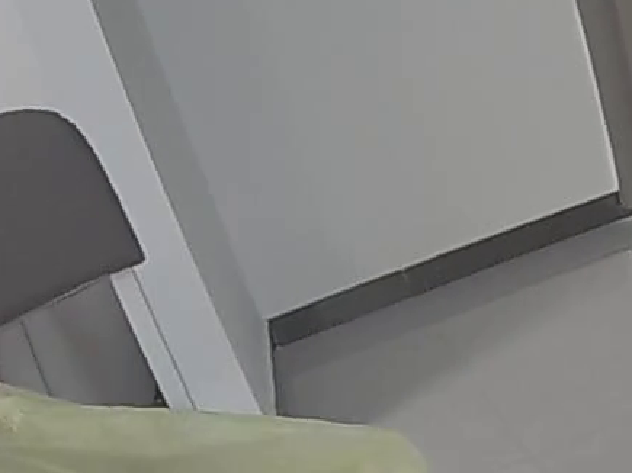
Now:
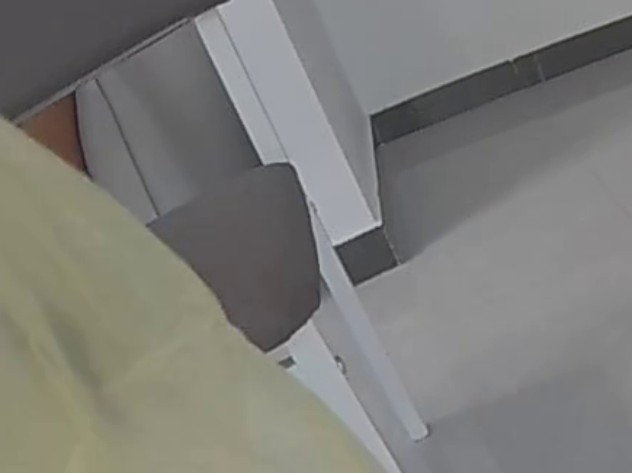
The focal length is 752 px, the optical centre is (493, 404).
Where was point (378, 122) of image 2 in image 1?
[275, 326]
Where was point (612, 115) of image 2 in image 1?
[498, 324]
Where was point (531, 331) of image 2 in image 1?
out of view
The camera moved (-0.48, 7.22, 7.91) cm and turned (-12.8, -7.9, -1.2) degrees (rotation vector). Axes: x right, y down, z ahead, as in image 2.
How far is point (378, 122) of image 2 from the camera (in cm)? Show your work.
In image 1: (275, 326)
Lens distortion: too large to triangulate
Depth by eye ≈ 200.9 cm
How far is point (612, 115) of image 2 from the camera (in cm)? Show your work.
In image 1: (498, 324)
Lens distortion: too large to triangulate
Depth by eye ≈ 168.8 cm
